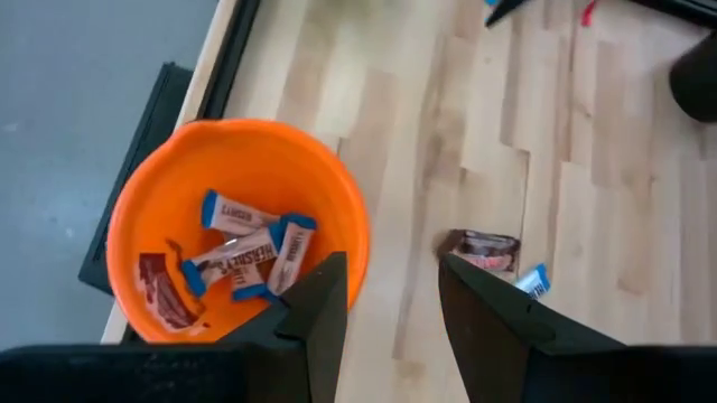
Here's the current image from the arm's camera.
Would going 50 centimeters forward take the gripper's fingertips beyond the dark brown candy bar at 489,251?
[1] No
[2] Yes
2
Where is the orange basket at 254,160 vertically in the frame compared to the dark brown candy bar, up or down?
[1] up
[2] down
1
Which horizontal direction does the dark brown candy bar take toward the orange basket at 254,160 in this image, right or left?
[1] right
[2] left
2
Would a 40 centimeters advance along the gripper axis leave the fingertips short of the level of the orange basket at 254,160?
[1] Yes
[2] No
2
